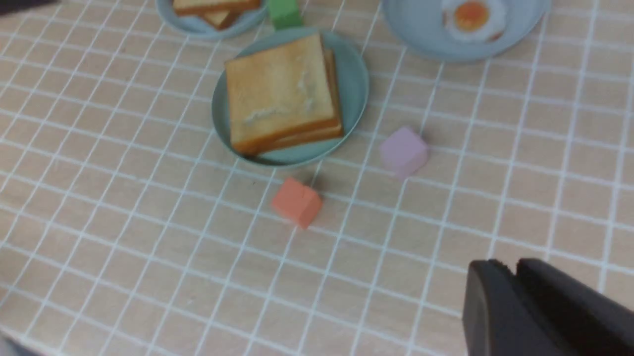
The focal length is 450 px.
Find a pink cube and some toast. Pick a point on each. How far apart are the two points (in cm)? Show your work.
Pink cube: at (403, 147), depth: about 44.8 cm
Toast: at (278, 88), depth: about 49.3 cm
Gap in the image plane: about 14.7 cm
Depth gap = 49.3 - 44.8 = 4.5 cm
Total distance = sqrt(gap in the image plane^2 + depth gap^2) = sqrt(14.7^2 + 4.5^2) = 15.4 cm
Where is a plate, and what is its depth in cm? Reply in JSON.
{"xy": [291, 157], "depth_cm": 50.6}
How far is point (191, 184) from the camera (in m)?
0.521
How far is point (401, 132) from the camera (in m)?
0.455
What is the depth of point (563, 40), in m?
0.496
